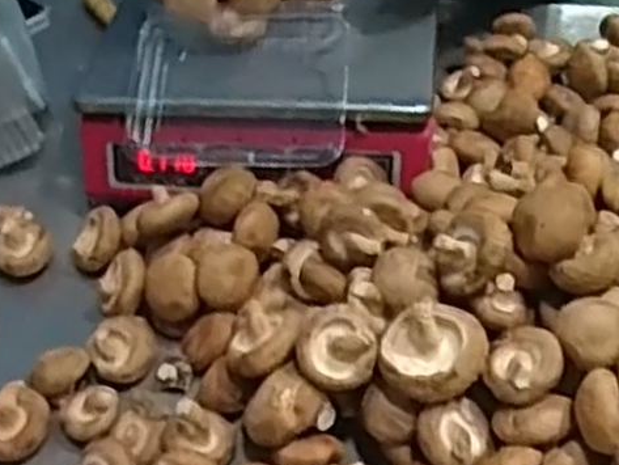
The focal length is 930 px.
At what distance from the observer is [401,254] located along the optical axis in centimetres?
62.1

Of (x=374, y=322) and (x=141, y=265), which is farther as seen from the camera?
(x=141, y=265)

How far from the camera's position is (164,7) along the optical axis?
0.758m

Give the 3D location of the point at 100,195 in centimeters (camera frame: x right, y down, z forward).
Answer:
(-18.0, -3.2, 79.6)

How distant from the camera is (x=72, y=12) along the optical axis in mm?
1054

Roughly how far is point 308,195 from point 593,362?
248 millimetres

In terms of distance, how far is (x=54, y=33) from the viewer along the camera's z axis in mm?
1047

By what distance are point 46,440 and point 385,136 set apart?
345 millimetres

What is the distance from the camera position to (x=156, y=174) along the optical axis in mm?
780

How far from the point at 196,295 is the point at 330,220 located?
0.374 feet

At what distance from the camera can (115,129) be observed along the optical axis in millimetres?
777

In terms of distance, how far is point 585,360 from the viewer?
56.4 cm

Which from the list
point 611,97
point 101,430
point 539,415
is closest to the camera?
point 539,415

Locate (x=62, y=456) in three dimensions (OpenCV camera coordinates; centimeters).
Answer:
(-17.4, 15.7, 65.4)

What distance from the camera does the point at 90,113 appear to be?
30.45 inches

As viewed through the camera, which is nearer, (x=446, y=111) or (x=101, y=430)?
(x=101, y=430)

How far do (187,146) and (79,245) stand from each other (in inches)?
4.70

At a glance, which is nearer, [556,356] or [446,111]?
[556,356]

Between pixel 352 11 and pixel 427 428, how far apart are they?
39.6 cm

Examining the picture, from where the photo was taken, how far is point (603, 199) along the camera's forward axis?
2.320 feet

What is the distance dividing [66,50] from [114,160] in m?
0.306

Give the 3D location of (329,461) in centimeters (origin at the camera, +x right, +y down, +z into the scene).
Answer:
(1.3, 14.7, 60.0)

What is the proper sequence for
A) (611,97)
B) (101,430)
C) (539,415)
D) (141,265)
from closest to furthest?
1. (539,415)
2. (101,430)
3. (141,265)
4. (611,97)
